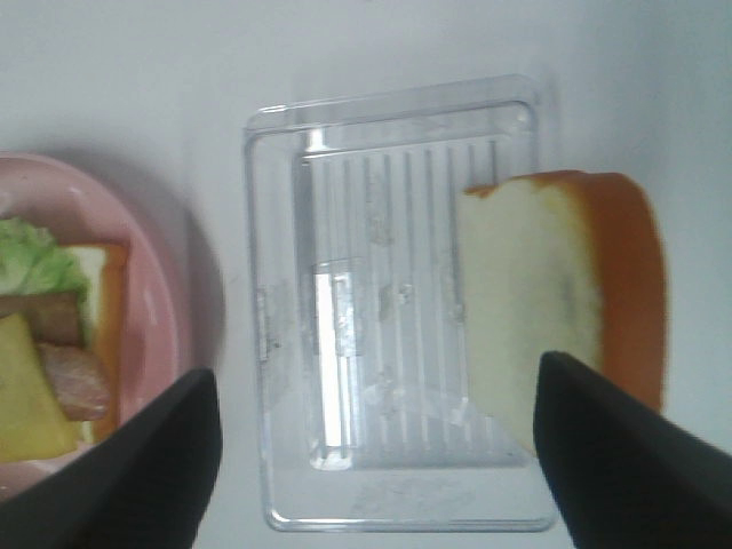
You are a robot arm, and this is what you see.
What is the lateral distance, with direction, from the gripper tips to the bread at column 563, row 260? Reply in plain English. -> 0.062 m right.
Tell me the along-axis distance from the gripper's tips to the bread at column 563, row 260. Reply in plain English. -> 0.061 m ahead.
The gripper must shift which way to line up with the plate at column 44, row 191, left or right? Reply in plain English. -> Hmm, left.
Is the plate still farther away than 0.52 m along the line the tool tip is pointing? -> No
